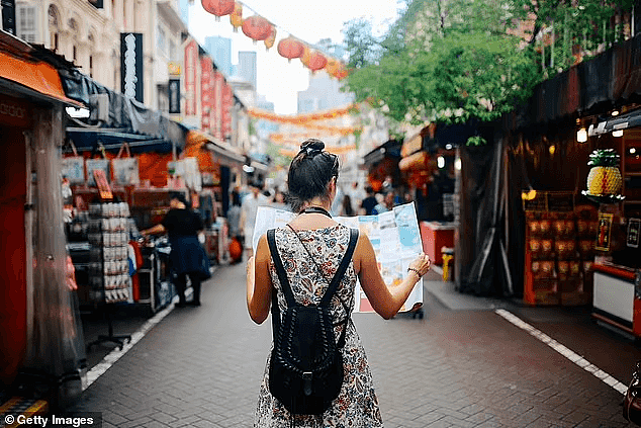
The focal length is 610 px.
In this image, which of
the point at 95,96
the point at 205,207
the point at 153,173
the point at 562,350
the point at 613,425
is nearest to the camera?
the point at 613,425

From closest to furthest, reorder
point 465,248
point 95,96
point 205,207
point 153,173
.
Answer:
point 95,96 → point 465,248 → point 153,173 → point 205,207

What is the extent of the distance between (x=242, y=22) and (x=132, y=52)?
208 centimetres

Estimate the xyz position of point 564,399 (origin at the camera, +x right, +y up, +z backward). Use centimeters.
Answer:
(233, -176, -580)

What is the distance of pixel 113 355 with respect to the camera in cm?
746

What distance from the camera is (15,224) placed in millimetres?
5727

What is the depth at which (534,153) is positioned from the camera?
427 inches

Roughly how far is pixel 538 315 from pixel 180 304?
19.5 feet

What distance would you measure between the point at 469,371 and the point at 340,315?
4.55 m

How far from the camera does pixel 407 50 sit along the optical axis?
10680mm

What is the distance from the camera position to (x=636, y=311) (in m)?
7.68

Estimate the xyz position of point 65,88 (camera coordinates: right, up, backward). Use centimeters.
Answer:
(-228, 112, -545)

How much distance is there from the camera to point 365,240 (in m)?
2.67

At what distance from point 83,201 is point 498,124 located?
7569 mm

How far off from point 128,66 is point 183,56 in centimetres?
1202

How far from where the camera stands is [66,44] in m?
9.48

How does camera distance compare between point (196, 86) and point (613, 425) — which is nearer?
point (613, 425)

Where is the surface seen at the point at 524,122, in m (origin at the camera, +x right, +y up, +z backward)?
(3.06, 1.37, -9.16)

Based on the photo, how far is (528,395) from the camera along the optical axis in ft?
19.4

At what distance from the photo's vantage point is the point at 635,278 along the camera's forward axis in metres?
7.76

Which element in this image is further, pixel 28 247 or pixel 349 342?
pixel 28 247

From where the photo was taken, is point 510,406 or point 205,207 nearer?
point 510,406

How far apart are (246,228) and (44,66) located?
356 inches
